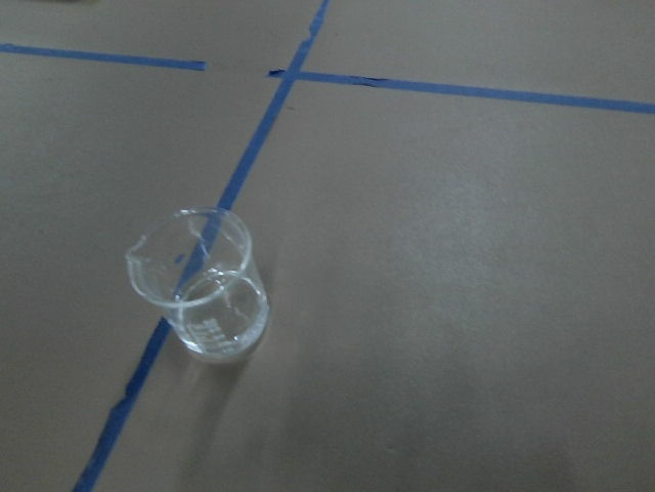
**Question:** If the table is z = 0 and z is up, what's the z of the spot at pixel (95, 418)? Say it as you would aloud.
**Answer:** zero millimetres

